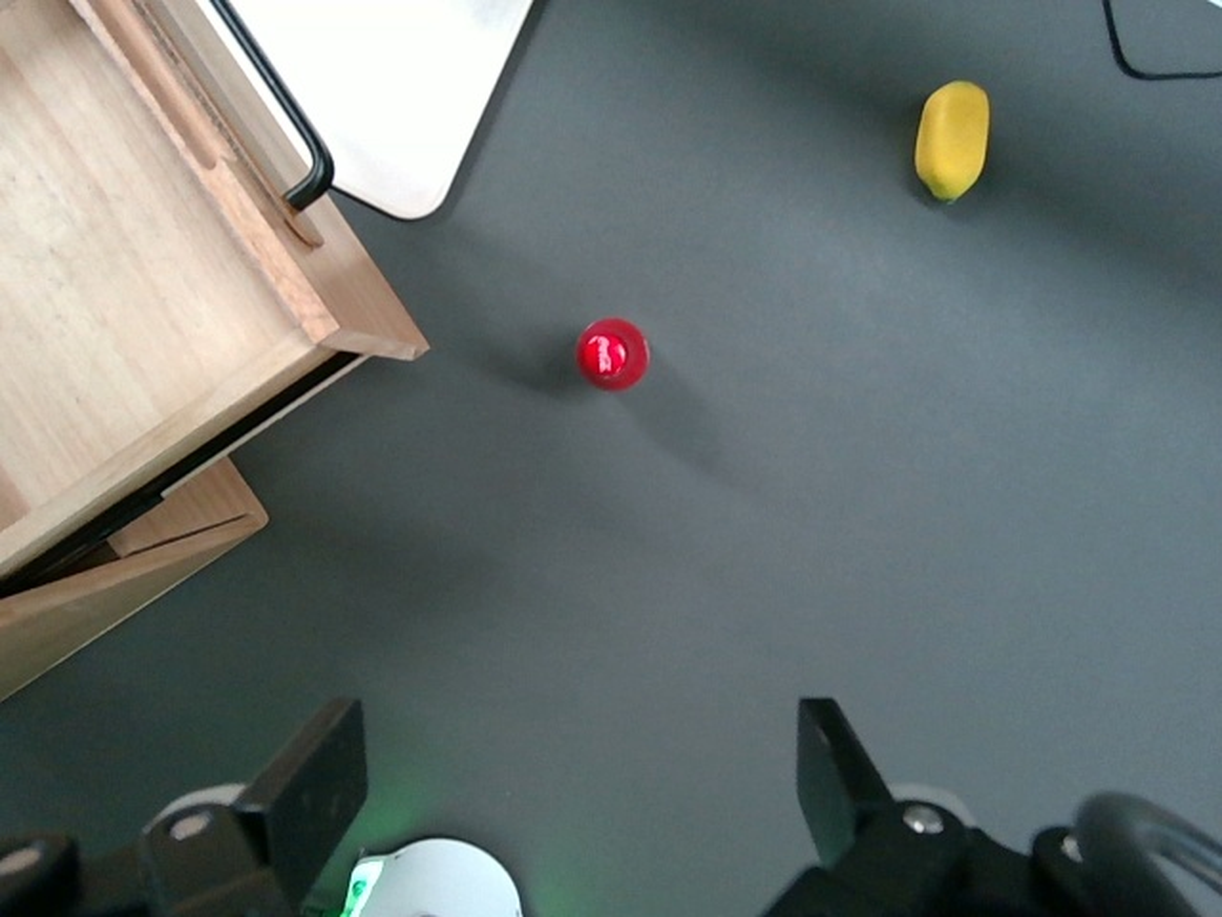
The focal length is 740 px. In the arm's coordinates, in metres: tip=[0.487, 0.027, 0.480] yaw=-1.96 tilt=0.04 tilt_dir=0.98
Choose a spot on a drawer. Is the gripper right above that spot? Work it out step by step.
Drawer: at (136, 287)
Where the gripper would land: (632, 451)
Offset right in the picture ≈ -0.285 m
Offset up in the picture ≈ 0.128 m
Picture right, in the arm's axes = (cos(yaw), sin(yaw)) = (cos(-1.96), sin(-1.96)) = (-0.379, -0.925)
Picture up, in the arm's axes = (-sin(yaw), cos(yaw)) = (0.925, -0.379)
Move = offset right · picture right + offset up · picture up = -0.285 · (-0.379, -0.925) + 0.128 · (0.925, -0.379) = (0.226, 0.215) m
New position = tip + move = (0.487, 0.027) + (0.226, 0.215) = (0.713, 0.242) m
Length of the move = √(0.226² + 0.215²) = 0.312 m
Lined up (within 0.02 m)? 0.312 ≥ 0.02, so no
